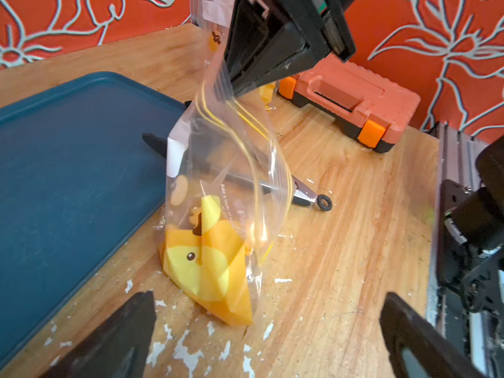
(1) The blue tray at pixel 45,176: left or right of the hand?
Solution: left
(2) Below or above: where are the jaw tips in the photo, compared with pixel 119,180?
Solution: below
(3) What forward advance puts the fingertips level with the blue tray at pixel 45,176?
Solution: 0.181 m
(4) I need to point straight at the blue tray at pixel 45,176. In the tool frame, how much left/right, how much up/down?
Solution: 0.259 m to the left and 0.045 m down
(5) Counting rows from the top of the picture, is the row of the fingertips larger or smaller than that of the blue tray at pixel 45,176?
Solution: larger
